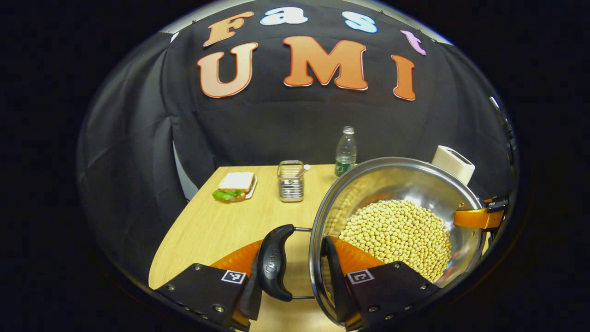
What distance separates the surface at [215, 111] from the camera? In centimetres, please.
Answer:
57.3 centimetres.
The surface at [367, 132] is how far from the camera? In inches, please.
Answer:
23.5 inches.
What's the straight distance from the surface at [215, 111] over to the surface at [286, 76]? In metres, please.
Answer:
0.366 metres.
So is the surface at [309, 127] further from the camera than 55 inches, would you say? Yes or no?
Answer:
No.
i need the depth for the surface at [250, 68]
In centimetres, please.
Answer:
45.6 centimetres.
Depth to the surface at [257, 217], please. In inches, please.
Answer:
14.5 inches.
